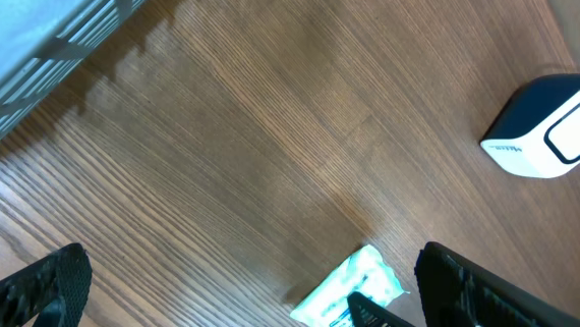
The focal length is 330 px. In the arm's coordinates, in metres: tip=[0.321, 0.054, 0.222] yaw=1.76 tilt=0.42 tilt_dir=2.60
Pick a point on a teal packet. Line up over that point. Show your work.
Teal packet: at (363, 275)
Going straight down, the gripper lands at: (184, 143)
Offset right in the picture ≈ 0.207 m
Offset up in the picture ≈ -0.165 m
Picture right, in the arm's axes = (cos(yaw), sin(yaw)) = (cos(1.76), sin(1.76)) = (-0.188, 0.982)
Picture up, in the arm's axes = (-sin(yaw), cos(yaw)) = (-0.982, -0.188)
Move = offset right · picture right + offset up · picture up = 0.207 · (-0.188, 0.982) + (-0.165) · (-0.982, -0.188) = (0.123, 0.234) m
New position = tip + move = (0.321, 0.054) + (0.123, 0.234) = (0.444, 0.288) m
Length of the move = √(0.123² + 0.234²) = 0.264 m
Lined up before moving (within 0.02 m)? 0.264 ≥ 0.02, so no
